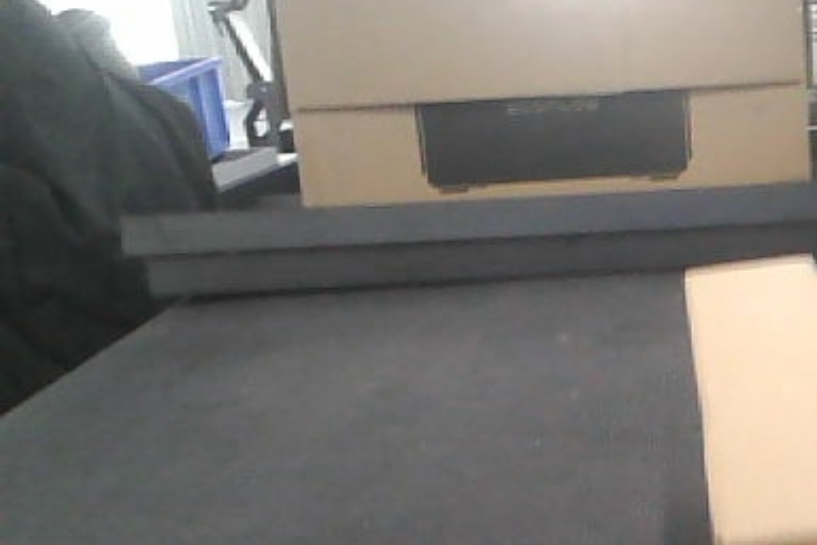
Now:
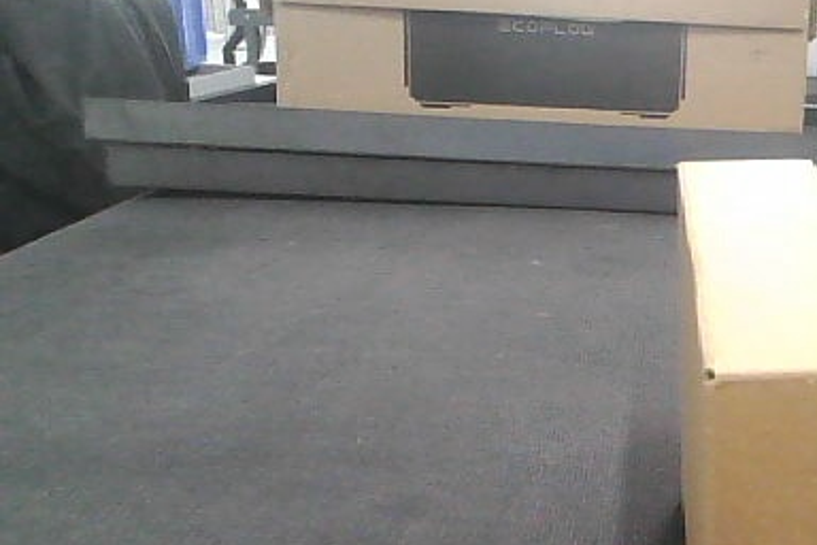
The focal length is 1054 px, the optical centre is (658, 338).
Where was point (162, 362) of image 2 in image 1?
[219, 483]
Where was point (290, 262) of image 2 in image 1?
[329, 362]
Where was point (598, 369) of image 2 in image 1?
[632, 448]
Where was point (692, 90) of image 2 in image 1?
[698, 149]
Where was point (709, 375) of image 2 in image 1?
[718, 539]
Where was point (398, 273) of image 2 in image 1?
[433, 362]
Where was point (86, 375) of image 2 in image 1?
[149, 504]
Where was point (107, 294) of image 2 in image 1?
[161, 414]
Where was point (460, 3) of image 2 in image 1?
[467, 89]
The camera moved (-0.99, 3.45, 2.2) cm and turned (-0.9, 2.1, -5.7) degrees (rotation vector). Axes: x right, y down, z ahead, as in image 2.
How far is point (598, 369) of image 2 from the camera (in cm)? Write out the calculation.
In image 1: (632, 448)
Lens distortion: small
Corrected for the turn = (632, 448) rotated by (0.9, -2.1, 5.7) degrees = (583, 426)
Disparity in y = 426 - 369 = 57 px
Pixels from centre = 426 - 338 = 88 px
Depth = (focal length * move down - pixels from centre * move ahead) / disparity = (1054 * 3.45 - 88 * 2.2) / 57 = (3636.3 - 193.6) / 57 = 3442.7 / 57 = 60.4 cm
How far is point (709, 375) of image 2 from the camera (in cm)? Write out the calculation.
In image 1: (718, 539)
Lens distortion: small
Corrected for the turn = (718, 539) rotated by (0.9, -2.1, 5.7) degrees = (660, 525)
Disparity in y = 525 - 375 = 150 px
Pixels from centre = 525 - 338 = 187 px
Depth = (focal length * move down - pixels from centre * move ahead) / disparity = (1054 * 3.45 - 187 * 2.2) / 150 = (3636.3 - 411.4) / 150 = 3224.9 / 150 = 21.5 cm
